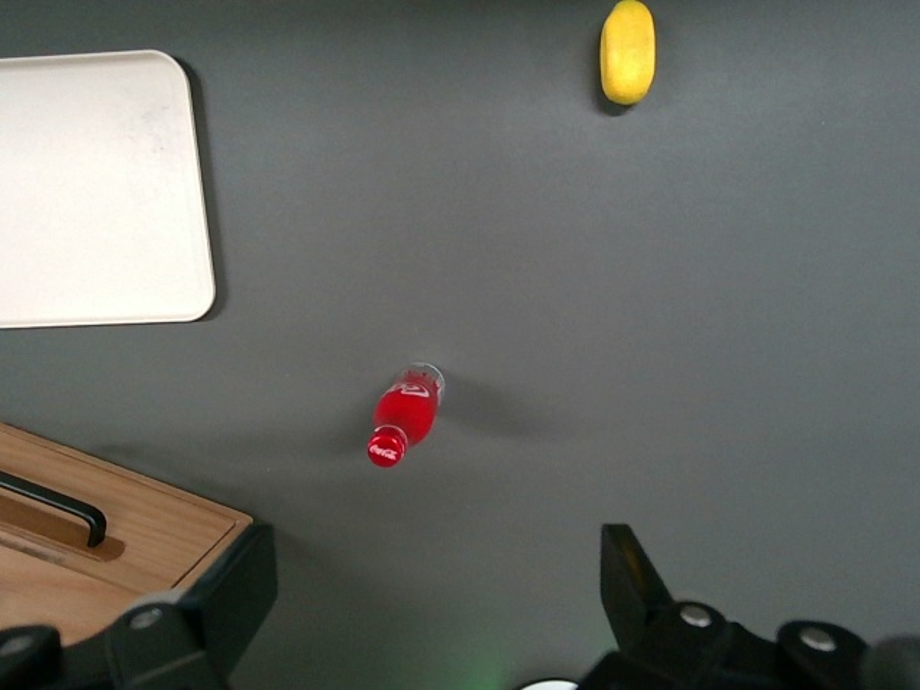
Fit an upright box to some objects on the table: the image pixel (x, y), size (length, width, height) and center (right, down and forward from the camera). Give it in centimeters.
red coca-cola bottle: [406, 413], [4.9, 4.3, 18.9], [-4.4, 5.2, 51.4] cm

